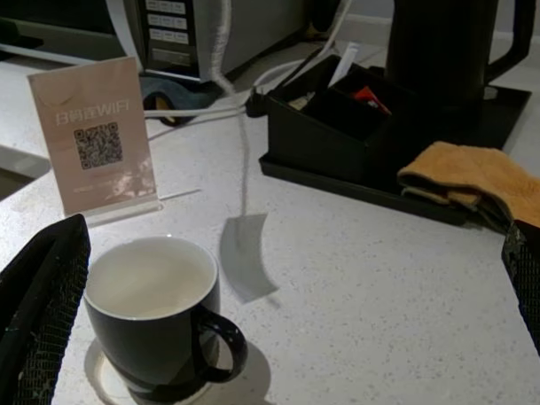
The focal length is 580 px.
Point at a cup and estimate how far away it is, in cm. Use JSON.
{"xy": [161, 326], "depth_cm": 36.3}
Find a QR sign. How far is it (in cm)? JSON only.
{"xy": [97, 140], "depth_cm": 57.1}
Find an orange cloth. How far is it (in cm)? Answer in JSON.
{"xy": [465, 175], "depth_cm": 58.0}
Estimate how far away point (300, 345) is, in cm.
45.9
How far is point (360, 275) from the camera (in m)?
0.523
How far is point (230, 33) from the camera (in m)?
0.814
